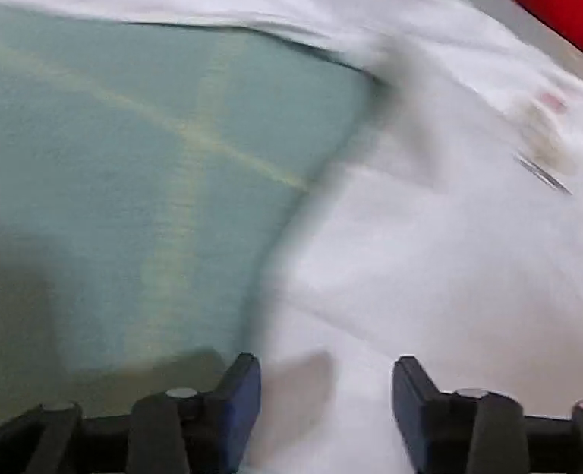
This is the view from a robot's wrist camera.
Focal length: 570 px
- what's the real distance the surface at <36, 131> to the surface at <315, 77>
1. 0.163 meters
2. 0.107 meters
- 1
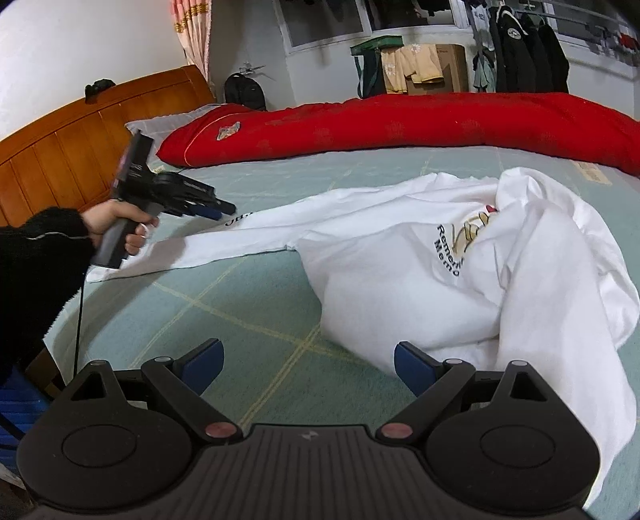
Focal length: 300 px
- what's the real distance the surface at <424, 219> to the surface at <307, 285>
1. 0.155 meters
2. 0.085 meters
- 1
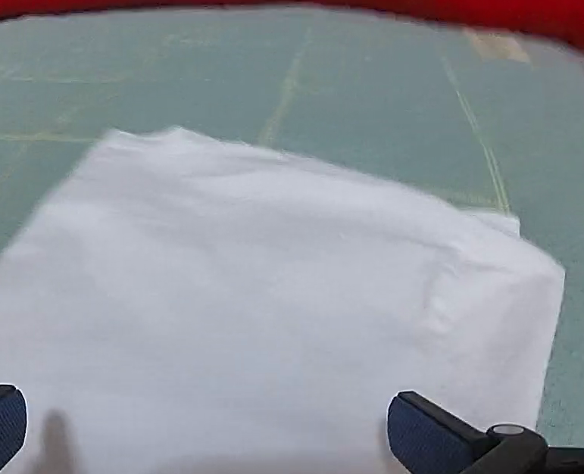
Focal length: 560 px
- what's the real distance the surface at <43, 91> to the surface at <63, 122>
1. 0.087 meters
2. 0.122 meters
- 1
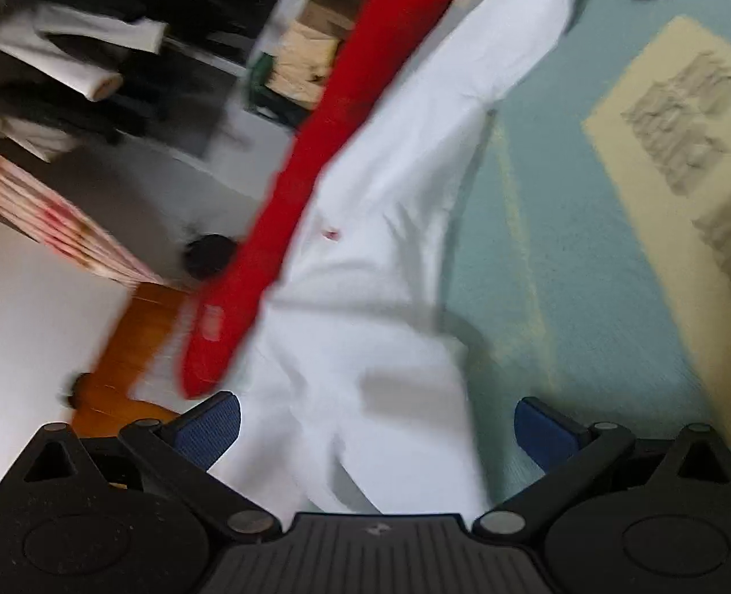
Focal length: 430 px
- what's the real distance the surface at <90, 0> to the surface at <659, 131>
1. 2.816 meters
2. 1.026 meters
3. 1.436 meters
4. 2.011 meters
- 4
